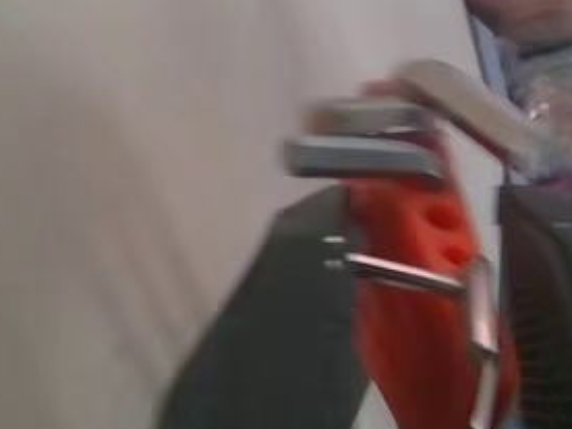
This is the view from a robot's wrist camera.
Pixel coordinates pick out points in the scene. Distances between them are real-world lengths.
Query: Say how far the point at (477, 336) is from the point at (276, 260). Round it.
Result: I'd say 1 in.
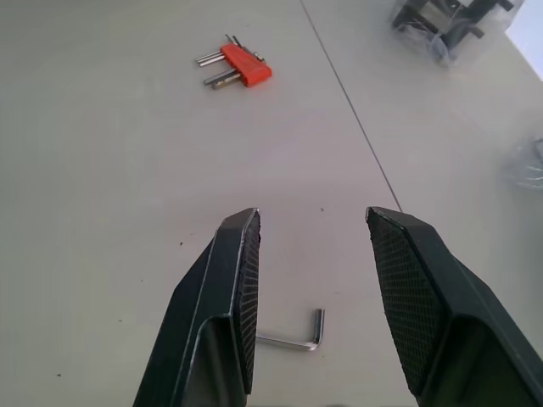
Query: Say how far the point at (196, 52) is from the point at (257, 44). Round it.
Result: I'd say 3 in.
